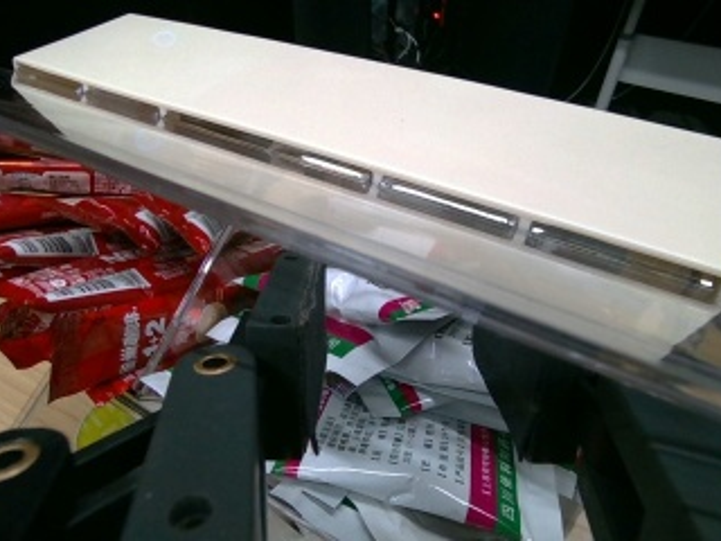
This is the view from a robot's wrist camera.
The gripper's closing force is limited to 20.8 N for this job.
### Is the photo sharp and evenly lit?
The picture is somewhat soft and grainy, with a bright foreground against a dark background.

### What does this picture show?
It shows a dark gripper by a long cream-coloured box, above piles of red and white packets.

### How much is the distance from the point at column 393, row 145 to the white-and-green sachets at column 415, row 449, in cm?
9 cm

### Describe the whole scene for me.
A long cream-coloured box with a row of slots along its edge sits across the view, near the dark gripper fingers. Below it are piles of red packets on the left and white packets with green and magenta strips in the middle, with clear plastic around them. The background is mostly dark.

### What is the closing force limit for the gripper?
The closing force limit is 20.8 N.

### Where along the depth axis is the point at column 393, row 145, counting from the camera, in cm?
15 cm

